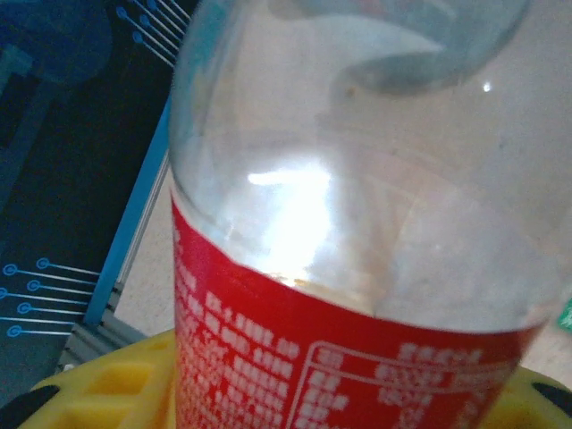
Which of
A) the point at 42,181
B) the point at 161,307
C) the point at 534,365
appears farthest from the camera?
the point at 42,181

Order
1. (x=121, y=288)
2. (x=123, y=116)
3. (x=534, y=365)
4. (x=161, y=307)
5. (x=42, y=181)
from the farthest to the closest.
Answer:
(x=123, y=116), (x=121, y=288), (x=42, y=181), (x=161, y=307), (x=534, y=365)

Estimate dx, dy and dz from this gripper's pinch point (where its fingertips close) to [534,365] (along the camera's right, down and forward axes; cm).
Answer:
(18.3, 7.5, 16.5)

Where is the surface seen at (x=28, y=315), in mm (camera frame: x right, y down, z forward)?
(-417, 157, 557)

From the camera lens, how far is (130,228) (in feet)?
2.104

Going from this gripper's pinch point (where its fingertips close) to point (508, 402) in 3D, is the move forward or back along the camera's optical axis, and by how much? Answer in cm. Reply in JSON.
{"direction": "back", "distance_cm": 3.6}

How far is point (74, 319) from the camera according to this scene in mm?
615

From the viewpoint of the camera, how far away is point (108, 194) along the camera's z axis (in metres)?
0.633

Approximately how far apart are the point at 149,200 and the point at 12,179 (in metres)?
0.197

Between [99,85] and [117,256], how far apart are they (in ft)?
0.987

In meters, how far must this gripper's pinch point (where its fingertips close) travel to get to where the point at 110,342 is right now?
0.564

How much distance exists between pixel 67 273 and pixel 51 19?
1.329 feet

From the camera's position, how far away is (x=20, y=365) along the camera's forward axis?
558 mm

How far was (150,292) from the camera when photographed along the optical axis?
1.733 ft

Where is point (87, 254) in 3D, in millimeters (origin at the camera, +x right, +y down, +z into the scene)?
(-356, 64, 618)

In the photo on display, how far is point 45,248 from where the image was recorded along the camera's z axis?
1.844ft

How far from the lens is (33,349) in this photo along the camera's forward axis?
22.43 inches

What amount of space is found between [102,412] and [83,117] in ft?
2.114

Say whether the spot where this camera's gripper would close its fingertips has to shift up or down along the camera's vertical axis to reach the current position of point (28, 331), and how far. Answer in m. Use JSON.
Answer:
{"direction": "down", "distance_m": 0.148}

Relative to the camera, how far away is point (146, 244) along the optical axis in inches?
22.51

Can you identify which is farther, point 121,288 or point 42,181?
point 121,288

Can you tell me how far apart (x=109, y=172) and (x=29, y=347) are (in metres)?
0.317

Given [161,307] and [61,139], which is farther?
[61,139]

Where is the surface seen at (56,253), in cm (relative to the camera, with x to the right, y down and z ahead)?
(-38.4, 5.9, 57.8)

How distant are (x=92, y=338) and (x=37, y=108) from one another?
1.224 feet

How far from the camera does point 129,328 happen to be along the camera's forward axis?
545 mm

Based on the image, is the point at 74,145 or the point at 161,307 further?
the point at 74,145
